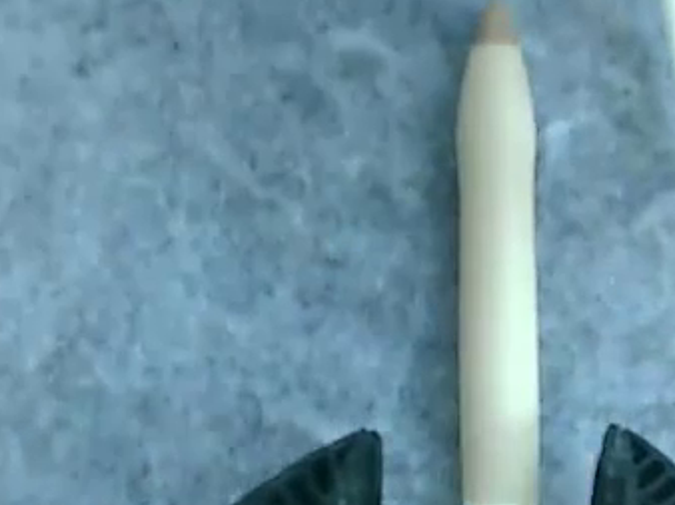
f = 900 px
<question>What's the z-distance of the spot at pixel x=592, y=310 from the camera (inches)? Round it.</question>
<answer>5 inches</answer>
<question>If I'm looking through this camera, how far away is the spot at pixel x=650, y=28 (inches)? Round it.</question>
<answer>5 inches</answer>
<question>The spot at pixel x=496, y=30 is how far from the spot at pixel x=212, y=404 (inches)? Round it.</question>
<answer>3 inches</answer>
